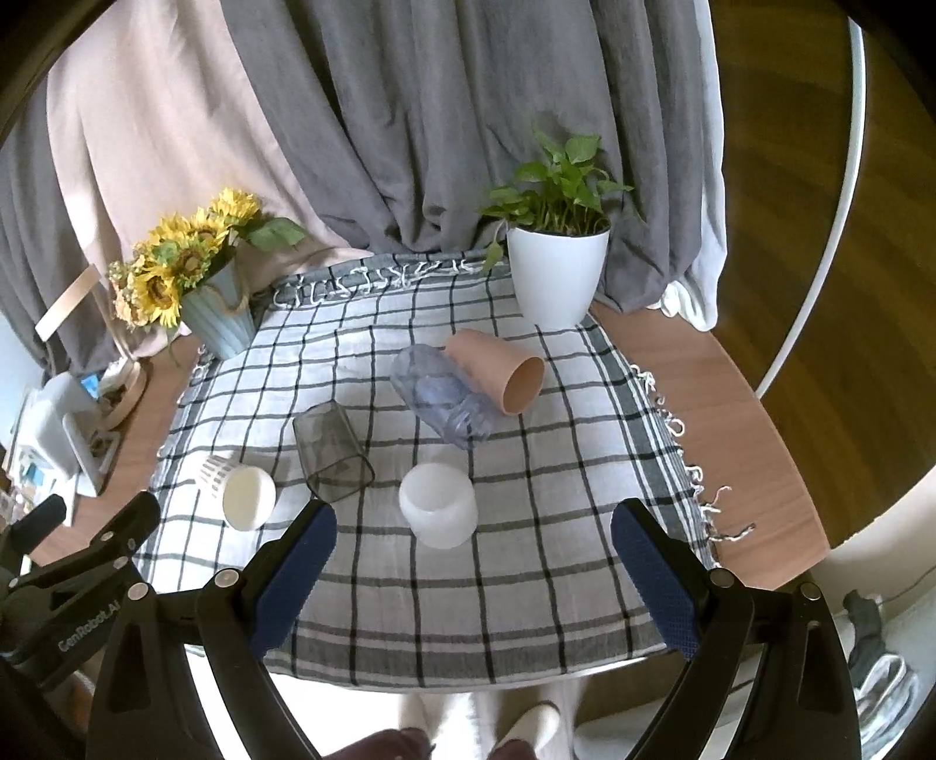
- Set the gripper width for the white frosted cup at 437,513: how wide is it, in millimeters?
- Approximately 61 mm
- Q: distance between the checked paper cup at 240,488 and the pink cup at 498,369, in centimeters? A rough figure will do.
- Approximately 29 cm
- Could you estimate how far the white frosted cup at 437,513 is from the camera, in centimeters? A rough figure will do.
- Approximately 27 cm
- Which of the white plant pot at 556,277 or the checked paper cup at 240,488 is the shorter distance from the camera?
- The checked paper cup
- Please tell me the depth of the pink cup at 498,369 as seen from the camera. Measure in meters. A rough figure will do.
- Approximately 0.37 m
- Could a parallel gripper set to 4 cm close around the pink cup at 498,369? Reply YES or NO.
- NO
